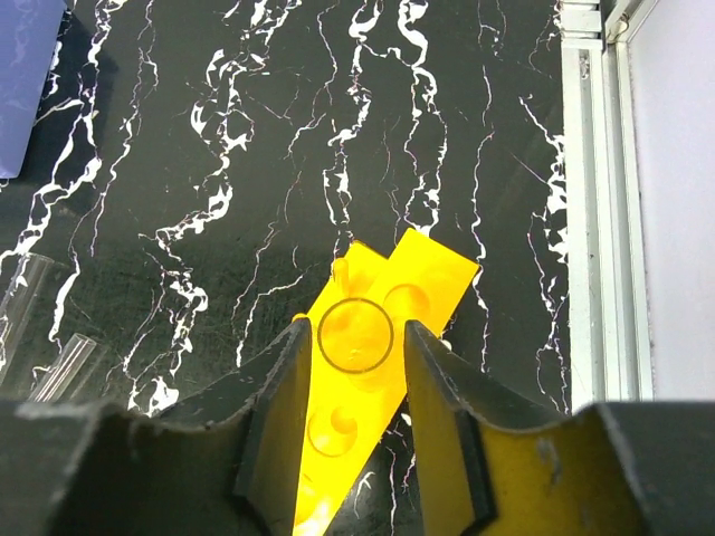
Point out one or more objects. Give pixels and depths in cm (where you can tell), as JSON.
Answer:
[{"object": "metal rail", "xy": [603, 201], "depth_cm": 32.1}, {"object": "clear tube", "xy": [355, 335]}]

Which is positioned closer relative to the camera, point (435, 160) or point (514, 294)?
point (514, 294)

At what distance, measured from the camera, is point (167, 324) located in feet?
0.975

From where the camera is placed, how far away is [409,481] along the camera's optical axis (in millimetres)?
266

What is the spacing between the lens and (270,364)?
10.2cm

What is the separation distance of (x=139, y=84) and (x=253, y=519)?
375mm

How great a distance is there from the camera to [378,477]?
267mm

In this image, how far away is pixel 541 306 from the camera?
0.291m

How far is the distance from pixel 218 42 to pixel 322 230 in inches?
7.45

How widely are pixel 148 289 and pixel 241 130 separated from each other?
0.138 meters

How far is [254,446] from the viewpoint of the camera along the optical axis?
72mm

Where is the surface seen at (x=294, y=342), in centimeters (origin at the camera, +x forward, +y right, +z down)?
(11.9, -1.8, 1.9)

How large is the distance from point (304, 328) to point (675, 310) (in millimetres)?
275

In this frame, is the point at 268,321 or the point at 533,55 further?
the point at 533,55

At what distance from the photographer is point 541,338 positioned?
11.22 inches

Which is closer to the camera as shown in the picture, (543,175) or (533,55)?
(543,175)

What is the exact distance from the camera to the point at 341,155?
1.068 ft

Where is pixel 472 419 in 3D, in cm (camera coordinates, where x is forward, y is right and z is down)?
(6.8, 1.7, 2.3)
